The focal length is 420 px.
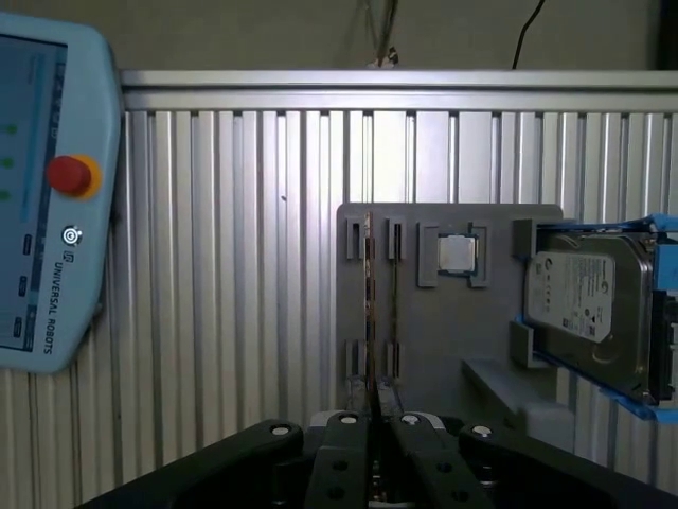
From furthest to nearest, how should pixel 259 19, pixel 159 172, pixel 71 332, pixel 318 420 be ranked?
pixel 259 19
pixel 159 172
pixel 71 332
pixel 318 420

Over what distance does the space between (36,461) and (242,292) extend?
0.261 m

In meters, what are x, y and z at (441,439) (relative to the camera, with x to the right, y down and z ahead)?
(0.025, 0.045, 0.104)

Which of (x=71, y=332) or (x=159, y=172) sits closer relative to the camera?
(x=71, y=332)

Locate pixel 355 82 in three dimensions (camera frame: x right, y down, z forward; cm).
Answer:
(1.4, -16.0, 37.8)

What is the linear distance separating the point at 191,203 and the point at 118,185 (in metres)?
0.069

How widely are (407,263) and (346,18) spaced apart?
94.7cm

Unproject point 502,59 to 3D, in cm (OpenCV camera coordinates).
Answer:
(42.4, -51.7, 108.0)

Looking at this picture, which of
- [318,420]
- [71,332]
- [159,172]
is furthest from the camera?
[159,172]

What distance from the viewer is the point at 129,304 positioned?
15.30 inches

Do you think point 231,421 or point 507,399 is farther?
point 231,421

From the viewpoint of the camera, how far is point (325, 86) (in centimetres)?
37.9

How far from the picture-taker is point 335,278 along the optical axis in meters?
0.386

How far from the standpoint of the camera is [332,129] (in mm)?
381

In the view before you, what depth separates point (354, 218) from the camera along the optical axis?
1.199ft

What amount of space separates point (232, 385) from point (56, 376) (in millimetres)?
168

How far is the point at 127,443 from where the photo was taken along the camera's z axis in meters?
0.395

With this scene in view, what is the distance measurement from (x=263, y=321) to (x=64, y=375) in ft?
0.647

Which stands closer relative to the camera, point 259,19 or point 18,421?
point 18,421

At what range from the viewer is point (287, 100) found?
0.380 m

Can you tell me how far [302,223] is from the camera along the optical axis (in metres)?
0.385

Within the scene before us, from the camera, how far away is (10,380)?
395mm

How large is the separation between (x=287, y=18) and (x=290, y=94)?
0.849 metres
